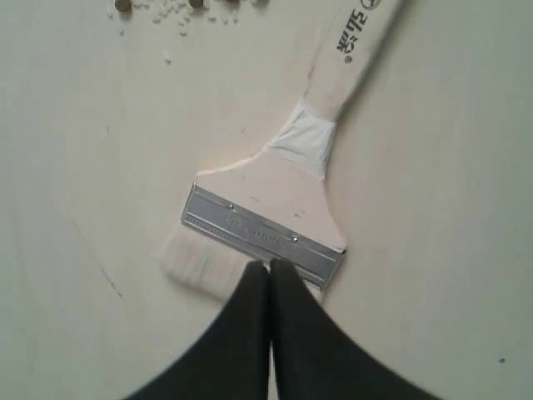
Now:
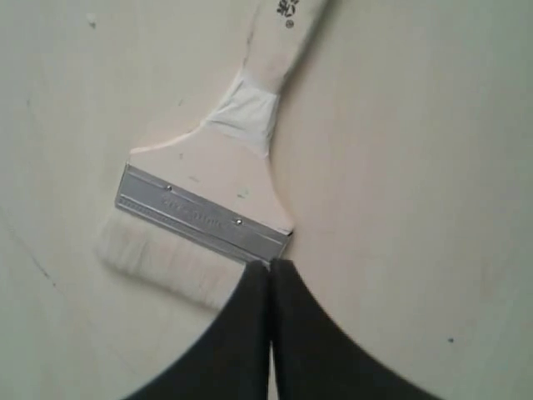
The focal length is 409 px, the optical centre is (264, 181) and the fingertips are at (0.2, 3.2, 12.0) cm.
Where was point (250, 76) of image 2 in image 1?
[310, 106]
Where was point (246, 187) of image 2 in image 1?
[302, 208]
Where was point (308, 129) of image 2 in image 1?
[362, 154]
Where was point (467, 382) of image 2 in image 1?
out of view
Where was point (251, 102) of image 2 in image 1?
[310, 130]
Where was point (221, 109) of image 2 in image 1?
[282, 136]
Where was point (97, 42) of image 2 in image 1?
[170, 77]
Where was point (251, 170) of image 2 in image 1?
[308, 192]
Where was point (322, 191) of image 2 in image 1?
[375, 212]
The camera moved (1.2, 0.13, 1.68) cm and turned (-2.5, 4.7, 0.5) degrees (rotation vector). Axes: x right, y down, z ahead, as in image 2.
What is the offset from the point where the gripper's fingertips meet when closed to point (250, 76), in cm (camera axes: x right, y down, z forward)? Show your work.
Match in image 1: (310, 106)
Lens distortion: small
With the camera's turn undone = (310, 106) rotated by (2.5, -4.7, -0.5) degrees = (276, 88)
Parallax in x = 276 - 250 = 26 px
Pixels from centre = 276 - 264 = 12 px
Depth = (focal length * move right - pixels from centre * move ahead) / parallax = (409 * 1.2 - 12 * 1.68) / 26 = (490.8 - 20.16) / 26 = 470.64 / 26 = 18.1 cm
Right of the camera = (x - centre x) * depth / focal length = (250 - 264) * 18.1 / 409 = -0.6 cm
Down from the camera = (y - centre y) * depth / focal length = (76 - 181) * 18.1 / 409 = -4.6 cm
Offset = (right, down, depth) - fingertips = (-0.6, -4.6, 18.1) - (0.2, 3.2, 12.0) = (-0.8, -7.8, 6.1) cm
Would closing now pinch that exact spot? no
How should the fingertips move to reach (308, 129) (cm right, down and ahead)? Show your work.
Match in image 1: (362, 154)
Lens distortion: small
With the camera's turn undone = (362, 154) rotated by (2.5, -4.7, -0.5) degrees = (327, 136)
Parallax in x = 327 - 308 = 19 px
Pixels from centre = 327 - 264 = 63 px
Depth = (focal length * move right - pixels from centre * move ahead) / parallax = (409 * 1.2 - 63 * 1.68) / 19 = (490.8 - 105.84) / 19 = 384.96 / 19 = 20.3 cm
Right of the camera = (x - centre x) * depth / focal length = (308 - 264) * 20.3 / 409 = 2.2 cm
Down from the camera = (y - centre y) * depth / focal length = (129 - 181) * 20.3 / 409 = -2.6 cm
Offset = (right, down, depth) - fingertips = (2.2, -2.6, 20.3) - (0.2, 3.2, 12.0) = (2.0, -5.8, 8.3) cm
Would closing now pinch that exact spot? no
